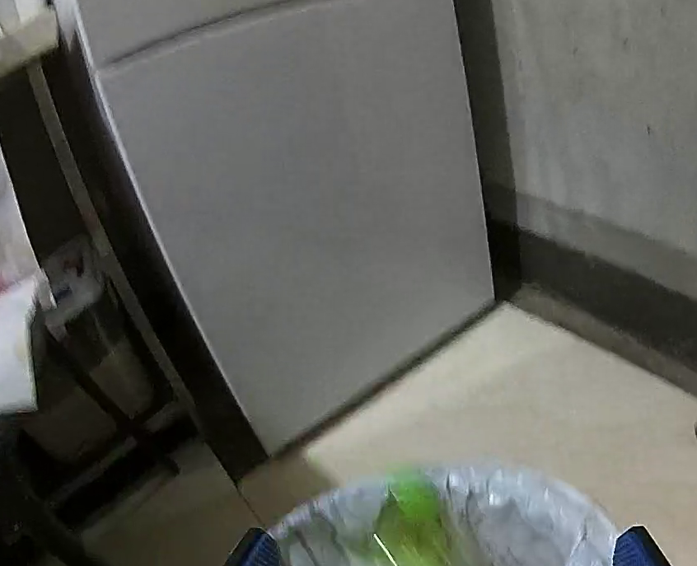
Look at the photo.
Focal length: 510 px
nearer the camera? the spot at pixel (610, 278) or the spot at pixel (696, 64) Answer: the spot at pixel (696, 64)
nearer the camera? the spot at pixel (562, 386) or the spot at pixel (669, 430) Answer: the spot at pixel (669, 430)
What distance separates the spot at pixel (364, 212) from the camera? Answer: about 0.713 meters
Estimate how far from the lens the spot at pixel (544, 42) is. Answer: about 0.688 meters
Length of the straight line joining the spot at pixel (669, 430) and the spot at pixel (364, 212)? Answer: about 0.537 meters
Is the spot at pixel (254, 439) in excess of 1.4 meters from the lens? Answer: no
